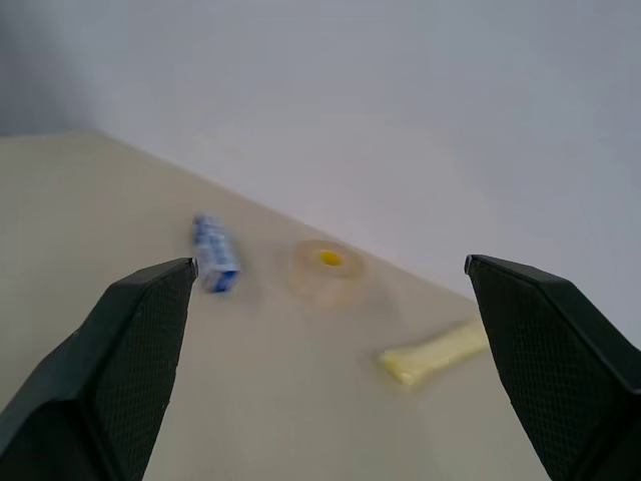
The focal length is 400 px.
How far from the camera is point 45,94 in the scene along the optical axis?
0.906 metres

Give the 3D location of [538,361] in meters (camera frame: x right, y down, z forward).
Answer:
(0.042, 0.023, 0.072)

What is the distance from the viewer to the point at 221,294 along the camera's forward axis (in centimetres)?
46.6

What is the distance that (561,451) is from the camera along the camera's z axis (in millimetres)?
67

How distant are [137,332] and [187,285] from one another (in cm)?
3.0

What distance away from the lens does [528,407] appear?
75 mm

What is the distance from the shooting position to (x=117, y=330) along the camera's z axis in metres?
0.064

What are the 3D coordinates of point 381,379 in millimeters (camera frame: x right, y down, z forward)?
(69, 145, 408)

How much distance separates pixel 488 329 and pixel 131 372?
0.250ft

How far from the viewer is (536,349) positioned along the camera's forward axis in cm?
7.3

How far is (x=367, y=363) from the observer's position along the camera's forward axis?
42.6 cm

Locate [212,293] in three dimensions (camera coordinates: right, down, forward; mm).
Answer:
(-119, 63, 463)

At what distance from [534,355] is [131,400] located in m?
0.073

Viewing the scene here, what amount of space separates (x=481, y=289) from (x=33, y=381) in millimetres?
92

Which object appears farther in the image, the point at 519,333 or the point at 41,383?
the point at 519,333

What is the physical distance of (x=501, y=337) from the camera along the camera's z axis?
0.281 feet

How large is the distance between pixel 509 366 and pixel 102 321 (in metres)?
0.079

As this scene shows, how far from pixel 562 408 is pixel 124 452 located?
2.91 inches

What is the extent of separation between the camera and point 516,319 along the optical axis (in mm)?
80
